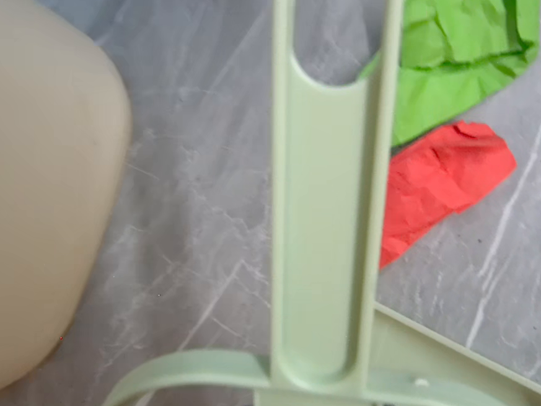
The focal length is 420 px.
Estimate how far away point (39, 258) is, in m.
0.181
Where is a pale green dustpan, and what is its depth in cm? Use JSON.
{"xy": [354, 356], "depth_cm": 7.9}
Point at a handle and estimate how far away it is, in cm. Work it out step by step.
Pixel: (333, 123)
Endpoints: (273, 126), (390, 134)
Size in pixels = √((390 - 273)² + (134 - 126)²) = 117 px
Real size ≈ 1.8 cm
Depth = focal length · real size / size in pixels = 420 · 1.8 / 117 = 6.5 cm
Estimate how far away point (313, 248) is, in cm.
7.4
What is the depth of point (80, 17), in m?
0.239
